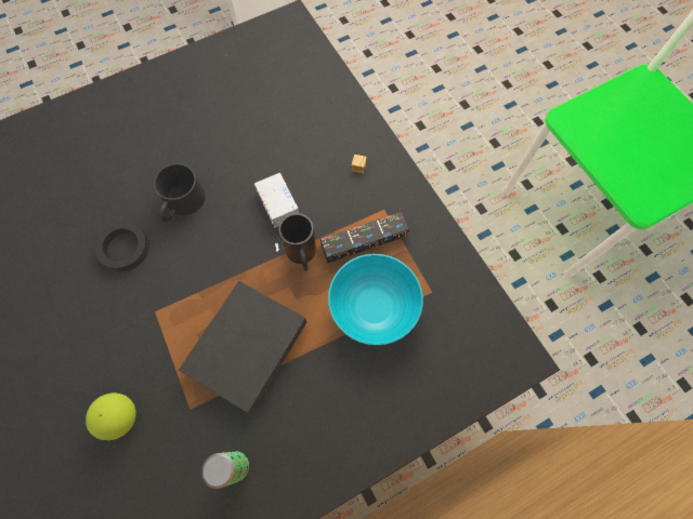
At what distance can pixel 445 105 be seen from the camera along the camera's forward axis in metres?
1.988

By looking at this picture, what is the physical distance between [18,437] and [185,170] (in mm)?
620

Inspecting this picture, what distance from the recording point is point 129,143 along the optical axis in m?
1.151

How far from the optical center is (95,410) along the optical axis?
861 mm

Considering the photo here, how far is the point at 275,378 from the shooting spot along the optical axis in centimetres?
95.4

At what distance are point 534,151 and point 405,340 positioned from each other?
2.998 ft

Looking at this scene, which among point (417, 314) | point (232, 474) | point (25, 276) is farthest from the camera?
point (25, 276)

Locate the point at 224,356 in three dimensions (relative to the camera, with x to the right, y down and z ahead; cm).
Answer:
(-23.6, 18.8, 92.8)

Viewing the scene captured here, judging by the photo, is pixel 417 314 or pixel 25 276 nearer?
pixel 417 314

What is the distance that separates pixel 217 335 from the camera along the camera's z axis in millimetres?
942

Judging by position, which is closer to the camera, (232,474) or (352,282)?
(232,474)

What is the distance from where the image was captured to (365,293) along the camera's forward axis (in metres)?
1.012

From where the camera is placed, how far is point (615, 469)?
673 mm

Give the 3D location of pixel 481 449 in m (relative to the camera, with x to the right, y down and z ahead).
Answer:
(0.405, 0.571, 1.438)

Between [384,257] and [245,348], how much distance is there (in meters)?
0.332

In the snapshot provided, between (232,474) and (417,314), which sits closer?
(232,474)

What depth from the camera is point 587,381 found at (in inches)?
62.65

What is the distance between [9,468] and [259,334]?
0.523 meters

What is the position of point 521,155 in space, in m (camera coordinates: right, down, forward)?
(0.695, -0.415, 1.903)

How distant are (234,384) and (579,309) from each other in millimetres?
1288

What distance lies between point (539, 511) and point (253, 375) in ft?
1.729

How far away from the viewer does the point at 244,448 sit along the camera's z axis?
0.909 m

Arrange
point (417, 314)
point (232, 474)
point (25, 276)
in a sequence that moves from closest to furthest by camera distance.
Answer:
point (232, 474) < point (417, 314) < point (25, 276)
